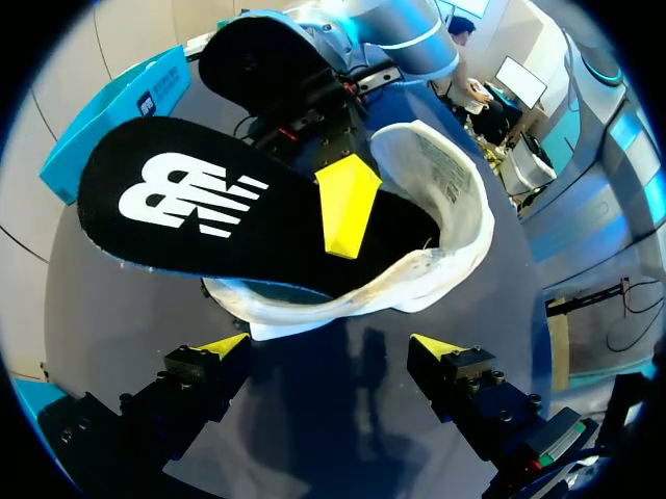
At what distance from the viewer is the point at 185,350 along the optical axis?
64mm

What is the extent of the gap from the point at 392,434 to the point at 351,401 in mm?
62

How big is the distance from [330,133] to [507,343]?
0.31 meters

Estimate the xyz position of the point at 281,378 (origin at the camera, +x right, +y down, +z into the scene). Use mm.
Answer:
(-46, 114, 176)

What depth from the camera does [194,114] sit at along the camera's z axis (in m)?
0.31

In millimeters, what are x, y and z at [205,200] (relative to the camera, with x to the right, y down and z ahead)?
(-40, -17, 60)

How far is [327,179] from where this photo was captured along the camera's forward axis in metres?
0.09

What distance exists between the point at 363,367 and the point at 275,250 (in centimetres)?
15.9

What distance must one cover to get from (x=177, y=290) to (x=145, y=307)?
0.05 m

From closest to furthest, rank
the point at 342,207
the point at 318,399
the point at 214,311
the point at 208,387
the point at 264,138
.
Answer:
the point at 208,387 < the point at 342,207 < the point at 264,138 < the point at 318,399 < the point at 214,311

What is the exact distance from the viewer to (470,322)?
0.686ft

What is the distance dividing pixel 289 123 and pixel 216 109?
1.088ft

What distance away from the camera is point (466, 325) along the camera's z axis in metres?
0.21

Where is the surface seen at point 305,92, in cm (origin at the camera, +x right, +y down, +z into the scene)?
(-1.6, -10.1, 10.8)

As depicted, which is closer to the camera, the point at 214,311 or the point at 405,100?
the point at 214,311

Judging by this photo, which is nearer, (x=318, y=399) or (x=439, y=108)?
(x=318, y=399)

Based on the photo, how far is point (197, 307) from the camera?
190mm

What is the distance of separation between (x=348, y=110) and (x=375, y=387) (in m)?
0.22

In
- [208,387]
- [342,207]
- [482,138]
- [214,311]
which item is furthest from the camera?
[482,138]

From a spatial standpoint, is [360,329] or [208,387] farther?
[360,329]

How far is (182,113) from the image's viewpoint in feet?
1.02

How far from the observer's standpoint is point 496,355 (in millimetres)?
195

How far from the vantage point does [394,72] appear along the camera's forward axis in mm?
89
